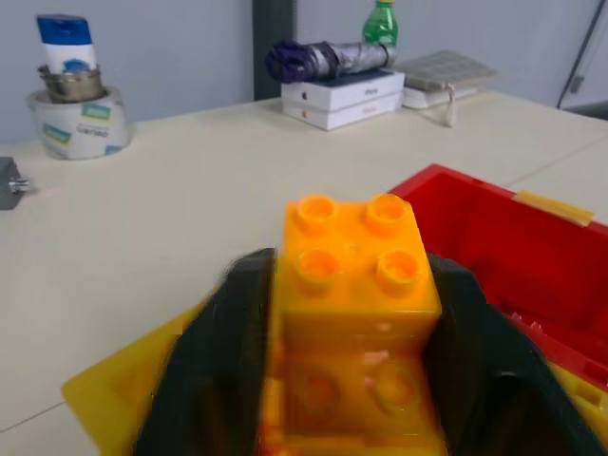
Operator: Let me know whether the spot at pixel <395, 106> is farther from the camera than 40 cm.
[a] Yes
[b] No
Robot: [a]
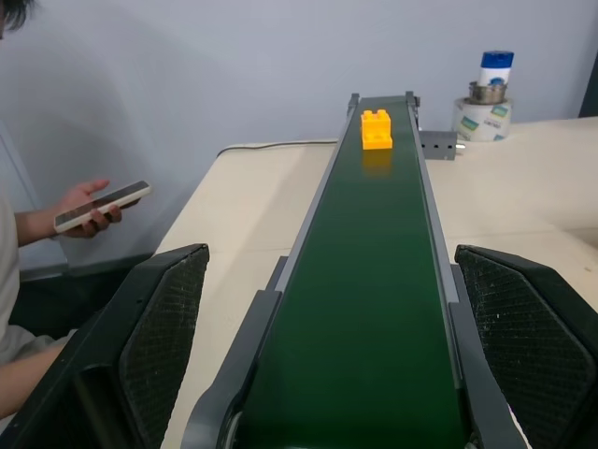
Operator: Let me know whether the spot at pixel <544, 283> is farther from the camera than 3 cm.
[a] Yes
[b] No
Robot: [a]
